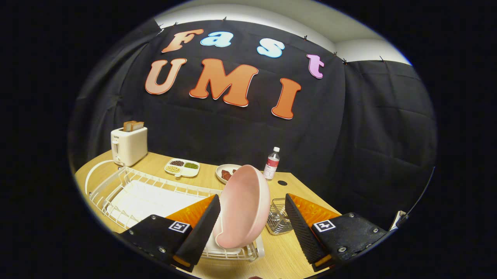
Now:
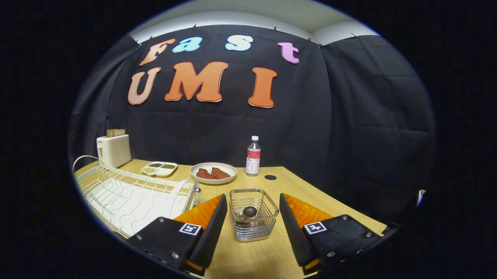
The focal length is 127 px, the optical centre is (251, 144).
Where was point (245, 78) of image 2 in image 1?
[271, 87]
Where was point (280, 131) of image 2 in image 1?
[293, 141]
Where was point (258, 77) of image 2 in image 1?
[284, 88]
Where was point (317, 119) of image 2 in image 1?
[326, 135]
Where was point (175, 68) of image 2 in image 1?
[204, 63]
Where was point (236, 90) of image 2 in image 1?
[262, 97]
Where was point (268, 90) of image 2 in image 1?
[291, 103]
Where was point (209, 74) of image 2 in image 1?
[238, 78]
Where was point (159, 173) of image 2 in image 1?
[185, 174]
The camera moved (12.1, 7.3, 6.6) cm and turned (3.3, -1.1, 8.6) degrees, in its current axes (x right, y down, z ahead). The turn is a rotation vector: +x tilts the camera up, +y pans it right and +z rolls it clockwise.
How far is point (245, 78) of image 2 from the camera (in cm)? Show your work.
Match in image 1: (271, 87)
Lens distortion: too large to triangulate
Depth by eye ≈ 66.6 cm
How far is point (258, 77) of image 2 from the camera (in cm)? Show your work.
Match in image 1: (284, 88)
Lens distortion: too large to triangulate
Depth by eye ≈ 68.0 cm
